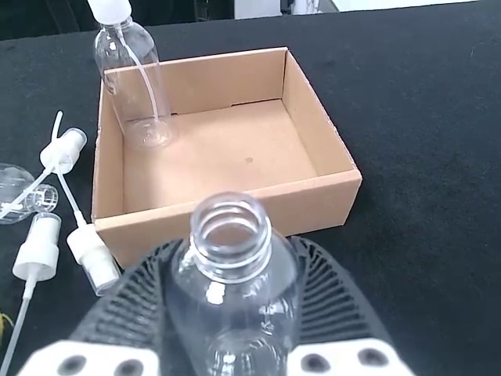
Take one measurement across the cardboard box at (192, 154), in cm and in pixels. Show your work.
Physical size ≈ 14.7 cm
Edges: (94, 174), (334, 127)
Apparent size = sqrt((334 - 94)^2 + (174 - 127)^2) = 245 px
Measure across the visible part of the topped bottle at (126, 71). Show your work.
Physical size ≈ 3.9 cm
Edges: (102, 77), (158, 65)
Apparent size = sqrt((158 - 102)^2 + (77 - 65)^2) = 57 px
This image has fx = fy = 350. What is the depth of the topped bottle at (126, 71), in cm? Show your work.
Depth = focal length * physical size / apparent size = 350 * 3.9 / 57 = 23.9 cm
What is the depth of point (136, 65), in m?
0.23
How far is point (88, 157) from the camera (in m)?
0.28
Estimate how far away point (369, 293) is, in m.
0.21
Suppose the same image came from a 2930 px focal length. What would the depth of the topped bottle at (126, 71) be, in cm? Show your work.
Depth = focal length * physical size / apparent size = 2930 * 3.9 / 57 = 200.5 cm
